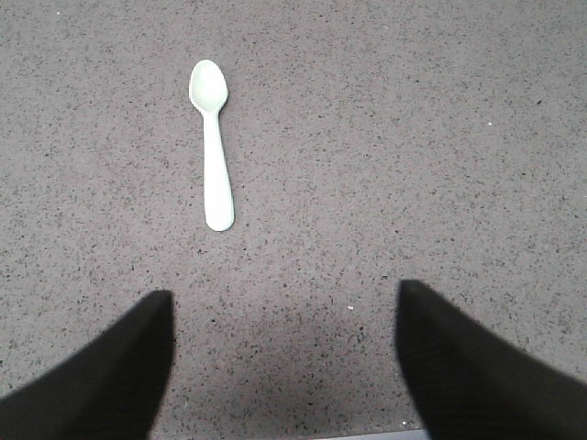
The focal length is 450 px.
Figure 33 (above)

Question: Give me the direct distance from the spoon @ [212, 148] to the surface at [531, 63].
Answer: Approximately 0.304 m.

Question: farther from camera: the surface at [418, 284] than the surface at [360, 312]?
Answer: No

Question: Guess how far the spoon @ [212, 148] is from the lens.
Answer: Around 0.363 m.

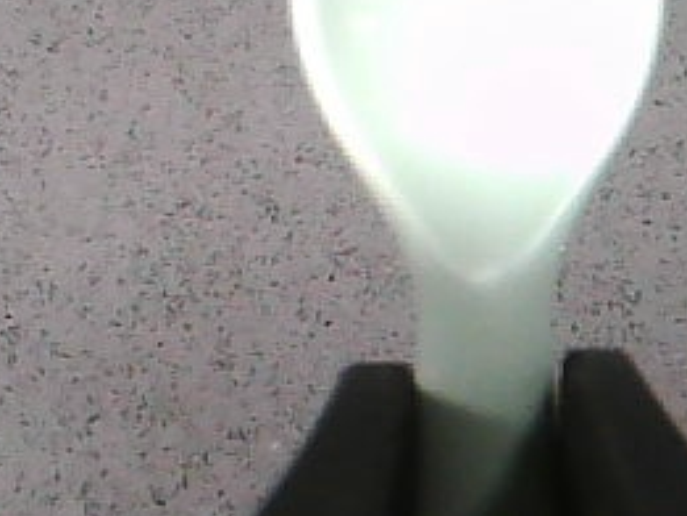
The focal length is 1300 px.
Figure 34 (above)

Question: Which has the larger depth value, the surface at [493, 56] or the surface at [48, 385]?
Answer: Farther: the surface at [48, 385]

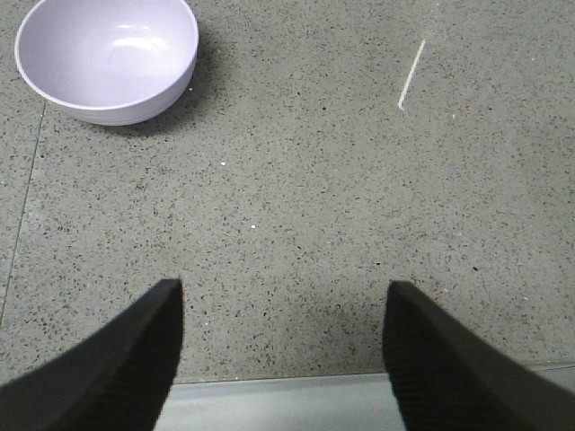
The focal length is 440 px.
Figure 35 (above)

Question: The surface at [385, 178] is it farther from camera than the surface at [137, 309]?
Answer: Yes

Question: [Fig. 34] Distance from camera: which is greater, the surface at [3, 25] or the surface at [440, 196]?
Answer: I think the surface at [3, 25].

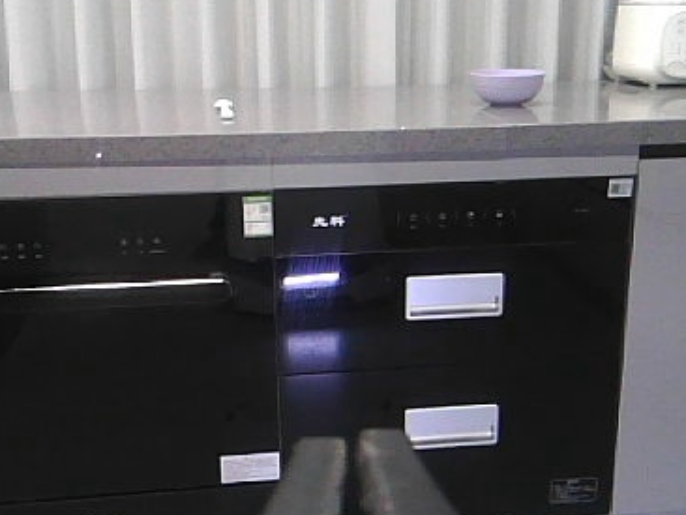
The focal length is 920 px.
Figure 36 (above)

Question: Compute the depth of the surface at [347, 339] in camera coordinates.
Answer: Roughly 1.506 m from the viewpoint.

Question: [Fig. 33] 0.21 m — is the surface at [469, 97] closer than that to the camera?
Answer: No

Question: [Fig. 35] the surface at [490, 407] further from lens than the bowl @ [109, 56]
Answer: No

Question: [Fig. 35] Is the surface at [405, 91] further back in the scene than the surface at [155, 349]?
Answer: Yes

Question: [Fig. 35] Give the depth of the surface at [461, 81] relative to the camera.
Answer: It's 0.412 m away.

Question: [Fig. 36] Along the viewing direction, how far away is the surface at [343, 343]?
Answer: The depth is 1.508 m.

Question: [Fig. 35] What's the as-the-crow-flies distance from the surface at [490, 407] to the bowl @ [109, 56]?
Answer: Looks like 0.399 m.

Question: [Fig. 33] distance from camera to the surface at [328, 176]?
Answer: Roughly 0.366 m.

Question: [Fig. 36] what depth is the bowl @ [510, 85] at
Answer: 1.593 m.

